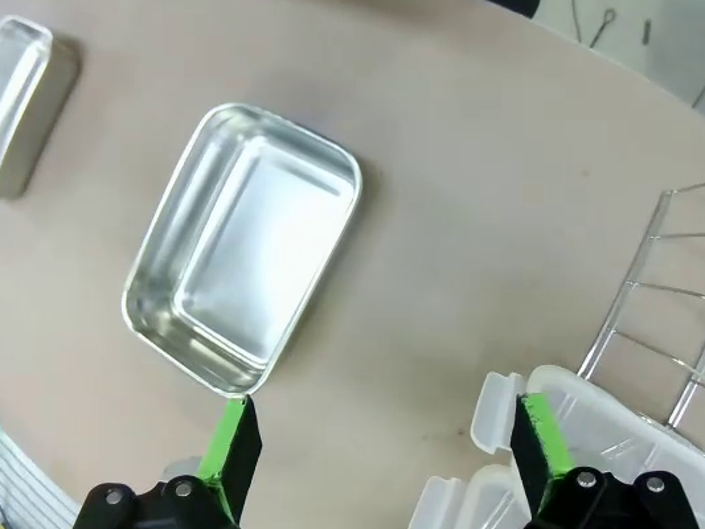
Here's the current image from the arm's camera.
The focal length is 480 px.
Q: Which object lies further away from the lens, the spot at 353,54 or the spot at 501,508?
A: The spot at 353,54 sits farther back.
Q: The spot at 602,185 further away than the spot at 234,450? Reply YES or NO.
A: YES.
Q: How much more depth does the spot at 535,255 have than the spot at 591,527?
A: By about 0.228 meters.
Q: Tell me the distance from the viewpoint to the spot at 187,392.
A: Depth: 0.396 meters.
